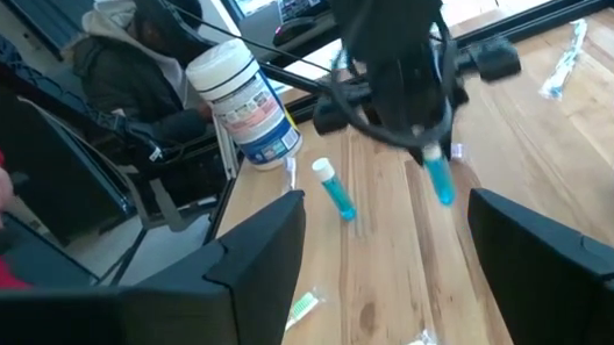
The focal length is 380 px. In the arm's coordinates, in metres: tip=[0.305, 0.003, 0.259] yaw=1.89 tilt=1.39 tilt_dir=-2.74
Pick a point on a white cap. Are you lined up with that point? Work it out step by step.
White cap: pixel (322, 167)
Where the gripper would land, going straight down: below the image
Error right in the image ≈ -0.132 m
Error up in the image ≈ 0.289 m
Image right, in the arm's axes = (cos(yaw), sin(yaw)) = (cos(1.89), sin(1.89)) = (-0.314, 0.949)
Image up, in the arm's axes = (-sin(yaw), cos(yaw)) = (-0.949, -0.314)
Move = error right × image right + error up × image up = -0.132 × (-0.314, 0.949) + 0.289 × (-0.949, -0.314) = (-0.233, -0.216) m
New position = tip + move = (0.305, 0.003) + (-0.233, -0.216) = (0.072, -0.213) m
Distance to move = √((-0.233)² + (-0.216)²) = 0.318 m
Lined up (within 0.02 m)? 0.318 ≥ 0.02, so no
